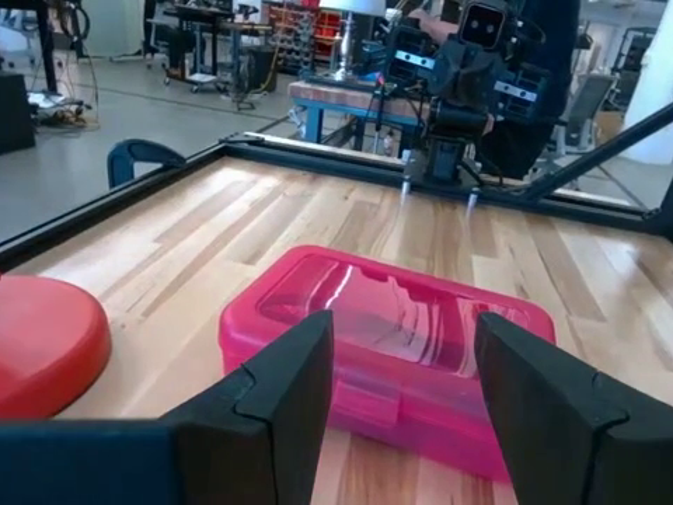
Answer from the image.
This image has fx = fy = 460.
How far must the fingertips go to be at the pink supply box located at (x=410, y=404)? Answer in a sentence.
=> From the end effector fingertips to the pink supply box located at (x=410, y=404) it is 15.7 cm.
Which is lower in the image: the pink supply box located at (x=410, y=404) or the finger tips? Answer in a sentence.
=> In the image, the pink supply box located at (x=410, y=404) appears lower than the finger tips.
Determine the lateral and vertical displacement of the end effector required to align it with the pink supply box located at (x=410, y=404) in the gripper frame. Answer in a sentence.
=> In the gripper's frame, pointing the fingers straight at the pink supply box located at (x=410, y=404) calls for a shift of 1.2 cm to the right and 10.8 cm down.
